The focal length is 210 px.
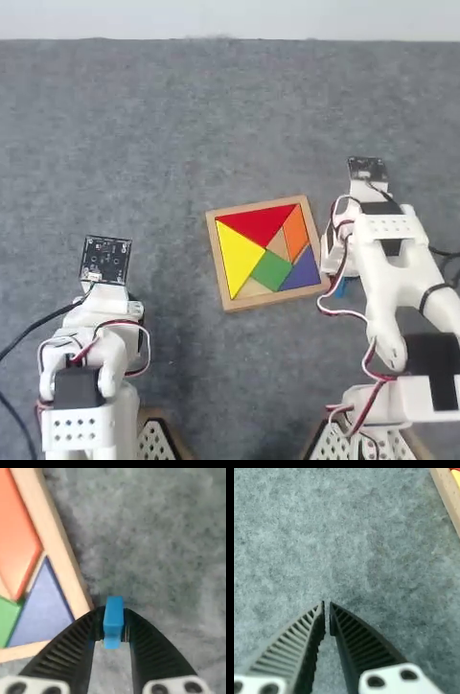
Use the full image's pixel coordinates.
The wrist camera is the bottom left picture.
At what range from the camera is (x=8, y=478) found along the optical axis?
95mm

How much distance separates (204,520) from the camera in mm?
103

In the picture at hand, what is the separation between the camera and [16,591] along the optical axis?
0.118 metres

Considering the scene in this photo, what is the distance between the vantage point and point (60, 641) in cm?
9.6

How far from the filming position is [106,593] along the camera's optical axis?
4.91 inches

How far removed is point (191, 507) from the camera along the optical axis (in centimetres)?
10.1

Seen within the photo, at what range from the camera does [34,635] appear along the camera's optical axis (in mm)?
130

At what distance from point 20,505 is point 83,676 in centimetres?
7.9

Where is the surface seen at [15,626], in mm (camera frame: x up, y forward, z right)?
(-27, 128, -57)

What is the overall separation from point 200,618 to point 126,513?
0.074m

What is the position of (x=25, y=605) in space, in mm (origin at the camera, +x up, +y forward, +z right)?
(-14, 122, -49)

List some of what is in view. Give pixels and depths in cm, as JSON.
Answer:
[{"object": "indigo triangle", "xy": [42, 609], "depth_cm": 12.2}]

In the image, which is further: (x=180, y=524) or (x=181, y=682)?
(x=180, y=524)

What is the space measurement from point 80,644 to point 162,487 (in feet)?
0.266

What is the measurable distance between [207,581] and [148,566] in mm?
34

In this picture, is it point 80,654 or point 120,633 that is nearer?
point 80,654

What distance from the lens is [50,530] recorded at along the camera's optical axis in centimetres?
10.2

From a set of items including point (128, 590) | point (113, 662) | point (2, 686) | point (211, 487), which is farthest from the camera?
point (113, 662)
